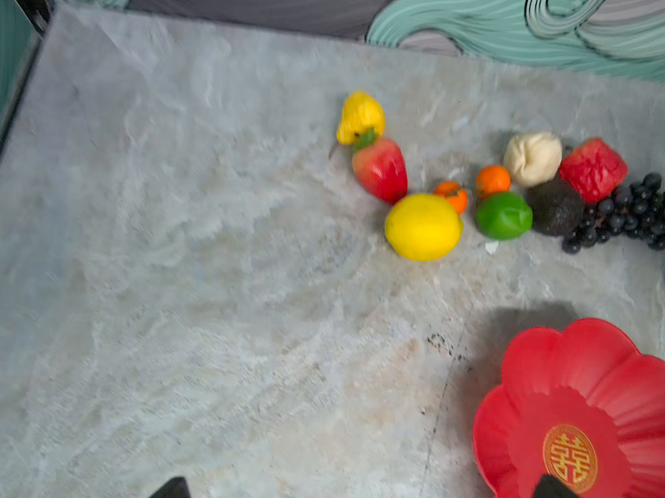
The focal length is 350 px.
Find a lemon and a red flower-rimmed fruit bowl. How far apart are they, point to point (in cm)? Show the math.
Lemon: at (423, 219), depth ≈ 36.9 cm
Red flower-rimmed fruit bowl: at (591, 413), depth ≈ 38.3 cm
Gap across the image ≈ 26.8 cm
Depth gap = 38.3 - 36.9 = 1.4 cm
Total distance = √(gap across the image² + depth gap²) = √(26.8² + 1.4²) = 26.8 cm
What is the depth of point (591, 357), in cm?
37.8
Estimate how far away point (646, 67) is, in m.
0.60
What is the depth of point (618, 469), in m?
0.37
